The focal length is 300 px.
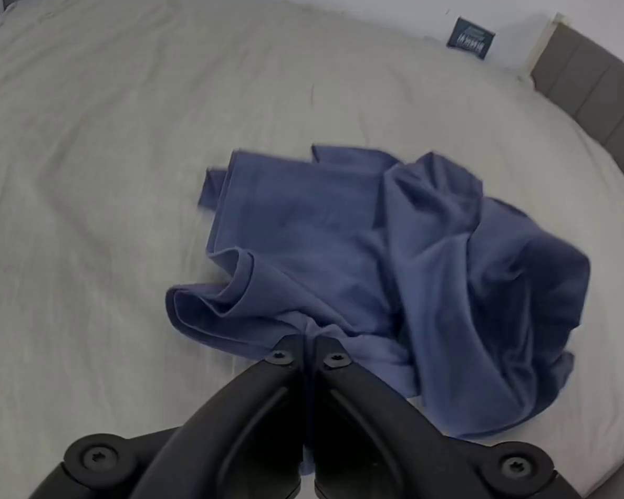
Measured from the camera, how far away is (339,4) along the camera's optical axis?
750mm

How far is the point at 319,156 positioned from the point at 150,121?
175mm

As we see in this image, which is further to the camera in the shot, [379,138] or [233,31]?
[233,31]

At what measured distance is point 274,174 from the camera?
23.4 cm

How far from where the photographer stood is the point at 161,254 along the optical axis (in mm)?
192

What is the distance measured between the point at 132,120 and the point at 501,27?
124.2 centimetres

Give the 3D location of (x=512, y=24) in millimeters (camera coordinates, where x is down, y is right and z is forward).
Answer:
(-819, 772, 731)

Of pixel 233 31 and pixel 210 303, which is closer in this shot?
pixel 210 303

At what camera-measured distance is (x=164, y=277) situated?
0.185m

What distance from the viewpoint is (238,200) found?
21.6 cm

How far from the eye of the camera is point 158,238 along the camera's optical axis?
0.197 meters

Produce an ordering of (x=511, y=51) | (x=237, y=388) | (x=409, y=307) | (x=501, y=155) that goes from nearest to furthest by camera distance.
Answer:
(x=237, y=388) < (x=409, y=307) < (x=501, y=155) < (x=511, y=51)

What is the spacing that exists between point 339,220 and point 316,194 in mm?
28

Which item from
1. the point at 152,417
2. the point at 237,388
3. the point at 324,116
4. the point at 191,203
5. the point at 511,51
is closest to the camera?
the point at 237,388

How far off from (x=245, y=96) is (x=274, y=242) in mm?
202

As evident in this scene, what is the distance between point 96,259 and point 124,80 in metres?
0.248

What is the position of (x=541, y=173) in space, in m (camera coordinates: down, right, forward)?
(-0.114, 0.387, 0.395)

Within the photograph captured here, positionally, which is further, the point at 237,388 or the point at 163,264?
the point at 163,264

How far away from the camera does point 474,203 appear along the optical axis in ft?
0.814

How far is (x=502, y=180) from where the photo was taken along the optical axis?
35.2cm

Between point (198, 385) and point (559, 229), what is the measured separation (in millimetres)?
461

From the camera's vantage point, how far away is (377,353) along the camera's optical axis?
0.171 m

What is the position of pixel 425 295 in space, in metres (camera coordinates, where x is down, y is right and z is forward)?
(0.032, 0.076, 0.193)
